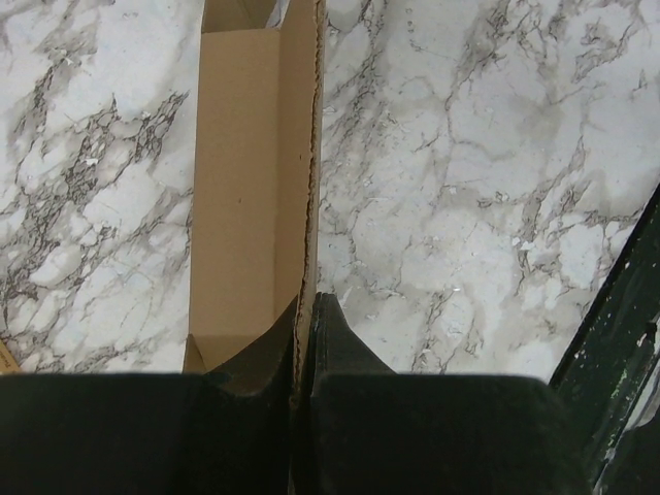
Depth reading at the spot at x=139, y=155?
31.7 centimetres
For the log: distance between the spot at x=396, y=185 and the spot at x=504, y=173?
9.7 centimetres
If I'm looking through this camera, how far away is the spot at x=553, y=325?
33.2 centimetres
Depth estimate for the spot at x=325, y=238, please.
32.3 centimetres
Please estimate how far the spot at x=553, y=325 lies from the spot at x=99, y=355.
35.6 centimetres
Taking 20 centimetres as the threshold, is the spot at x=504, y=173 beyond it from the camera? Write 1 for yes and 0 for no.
1
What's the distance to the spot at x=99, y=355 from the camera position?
29.3 centimetres
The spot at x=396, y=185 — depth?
33.5 centimetres
